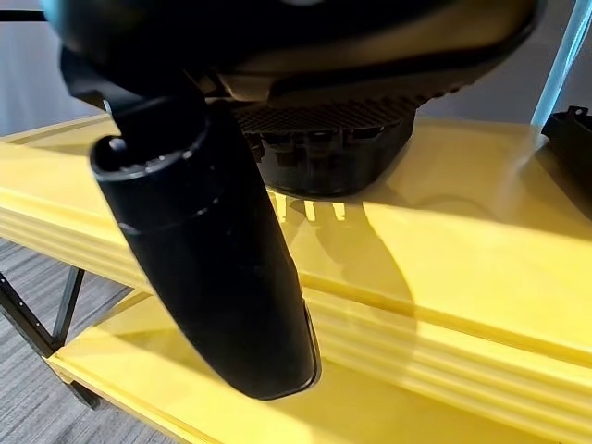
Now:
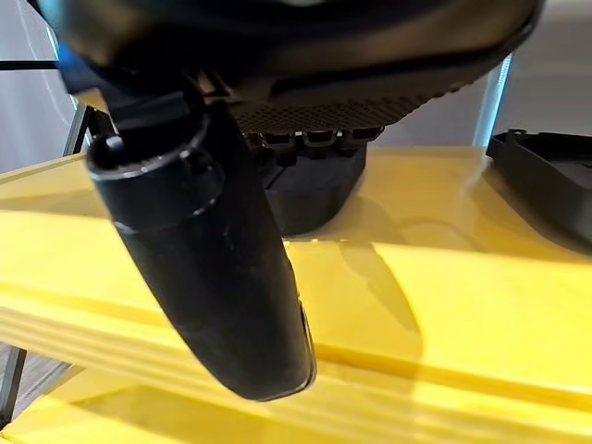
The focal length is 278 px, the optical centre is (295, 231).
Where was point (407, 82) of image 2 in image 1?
on the gripper
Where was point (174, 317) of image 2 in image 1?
on the gripper
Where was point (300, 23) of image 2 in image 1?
on the gripper
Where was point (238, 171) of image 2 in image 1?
on the gripper
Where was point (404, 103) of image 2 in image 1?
on the gripper
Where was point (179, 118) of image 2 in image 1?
on the gripper
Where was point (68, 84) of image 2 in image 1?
on the gripper
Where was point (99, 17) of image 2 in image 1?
on the gripper
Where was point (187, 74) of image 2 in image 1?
on the gripper
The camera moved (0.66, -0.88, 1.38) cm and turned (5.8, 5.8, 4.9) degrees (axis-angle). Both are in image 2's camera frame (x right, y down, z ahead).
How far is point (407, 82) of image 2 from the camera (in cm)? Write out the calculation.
In image 1: it moves with the camera, so can't triangulate
Estimated depth ~ 5.5 cm
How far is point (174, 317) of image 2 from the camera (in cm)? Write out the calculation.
In image 1: it moves with the camera, so can't triangulate
Estimated depth ~ 6.6 cm
